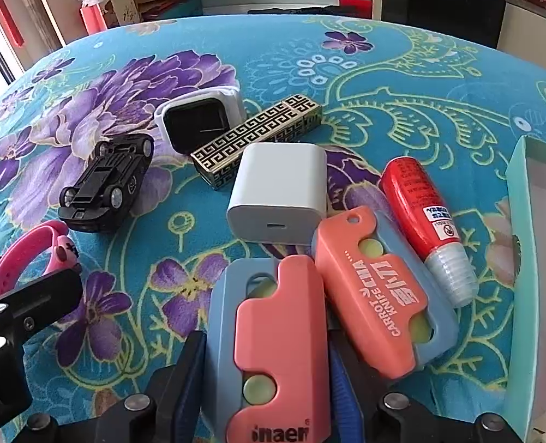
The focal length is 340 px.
1. If I'm looking through this camera, how far away is the spot at pixel [155, 230]?
(1) 150.9 centimetres (2) 16.3 centimetres (3) 71.8 centimetres (4) 34.2 centimetres
(2) 16.3 centimetres
2. Where along the depth axis is the spot at pixel [323, 318], counting from the camera?
(1) 5.4 centimetres (2) 11.0 centimetres
(2) 11.0 centimetres
3. How far is the spot at pixel [48, 215] from where the picture was taken?
(1) 35.9 centimetres (2) 17.9 centimetres
(2) 17.9 centimetres
4. Range to the spot at pixel [364, 343]?
(1) 15.6 centimetres (2) 10.7 centimetres
(2) 10.7 centimetres
5. Estimate the distance that separates the spot at pixel [323, 318] and the spot at pixel [48, 215].
(1) 4.6 centimetres (2) 9.0 centimetres (3) 35.5 centimetres (4) 17.9 centimetres
(4) 17.9 centimetres
6. Farther one, the spot at pixel [139, 319] or the spot at pixel [513, 399]?
(1) the spot at pixel [513, 399] (2) the spot at pixel [139, 319]
(2) the spot at pixel [139, 319]
7. depth from camera for the spot at pixel [525, 358]
(1) 4.7 centimetres (2) 8.6 centimetres
(2) 8.6 centimetres
